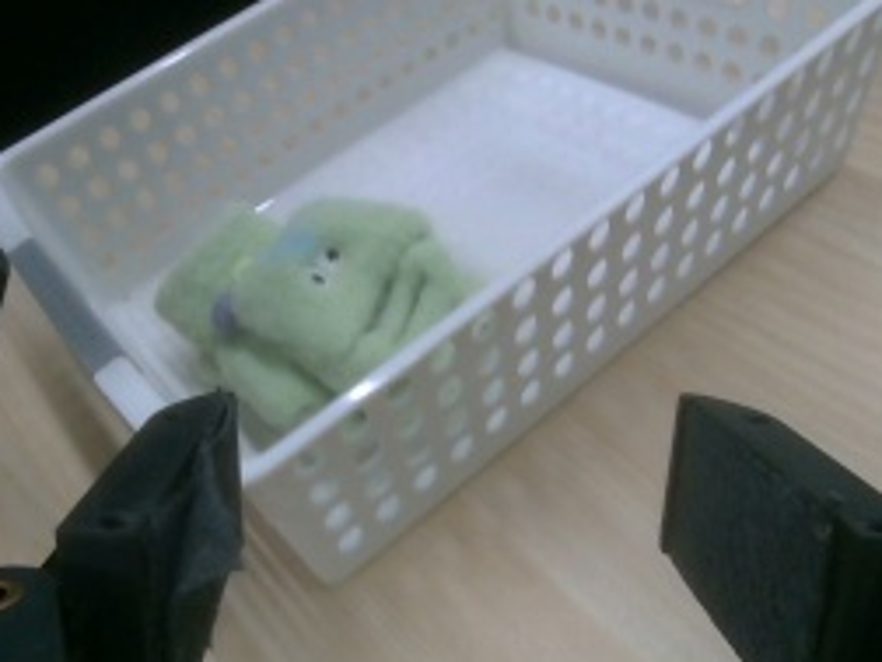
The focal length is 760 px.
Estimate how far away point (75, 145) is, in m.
0.31
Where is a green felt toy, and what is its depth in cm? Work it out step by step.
Position in the image: (295, 295)
Edge pixels: (208, 361), (411, 211)
Span in pixels = √((411 - 208)² + (361 - 211)²) = 252 px
Physical span ≈ 9.2 cm
Distance from the camera = focal length × physical span / span in pixels = 760 × 9.2 / 252 = 27.7 cm
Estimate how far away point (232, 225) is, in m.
0.30
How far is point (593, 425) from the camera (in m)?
0.26
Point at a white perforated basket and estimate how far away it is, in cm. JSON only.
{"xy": [603, 117], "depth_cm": 35.9}
